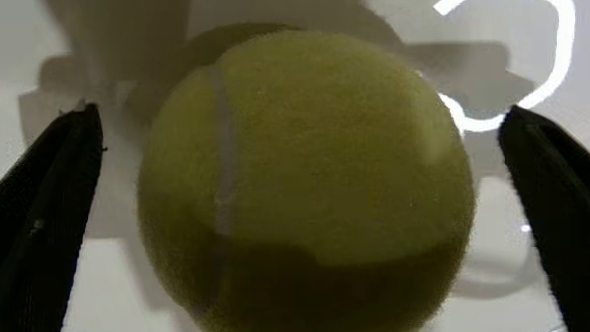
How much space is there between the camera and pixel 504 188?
163mm

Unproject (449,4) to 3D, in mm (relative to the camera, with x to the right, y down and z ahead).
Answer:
(35, -37, 132)

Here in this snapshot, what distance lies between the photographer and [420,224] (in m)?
0.089

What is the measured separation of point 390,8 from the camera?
5.12 inches

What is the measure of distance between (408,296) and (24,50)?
0.315ft

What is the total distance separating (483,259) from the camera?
6.98 inches

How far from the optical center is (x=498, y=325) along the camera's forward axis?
0.637 feet

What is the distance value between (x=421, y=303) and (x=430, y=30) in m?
0.068

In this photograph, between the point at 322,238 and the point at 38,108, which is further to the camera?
the point at 38,108

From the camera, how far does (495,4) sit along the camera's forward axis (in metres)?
0.133

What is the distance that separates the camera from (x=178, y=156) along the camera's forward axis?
90 millimetres

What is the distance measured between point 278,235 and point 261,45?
0.113ft

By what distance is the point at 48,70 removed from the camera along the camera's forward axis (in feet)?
0.411

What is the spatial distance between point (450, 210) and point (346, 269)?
0.019 meters

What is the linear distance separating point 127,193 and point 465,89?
0.090m

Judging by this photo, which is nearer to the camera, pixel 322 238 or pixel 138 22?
pixel 322 238

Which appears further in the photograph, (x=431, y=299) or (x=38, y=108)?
(x=38, y=108)

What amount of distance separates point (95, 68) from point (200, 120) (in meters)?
0.050

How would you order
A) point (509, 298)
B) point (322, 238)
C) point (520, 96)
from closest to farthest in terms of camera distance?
1. point (322, 238)
2. point (520, 96)
3. point (509, 298)

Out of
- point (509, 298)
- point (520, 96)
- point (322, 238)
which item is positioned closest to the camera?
point (322, 238)

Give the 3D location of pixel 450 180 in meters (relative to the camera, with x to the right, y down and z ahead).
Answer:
(0.024, 0.002, 0.092)

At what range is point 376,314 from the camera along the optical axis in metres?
0.091

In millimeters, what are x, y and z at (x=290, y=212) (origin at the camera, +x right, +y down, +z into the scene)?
(-1, 7, 86)
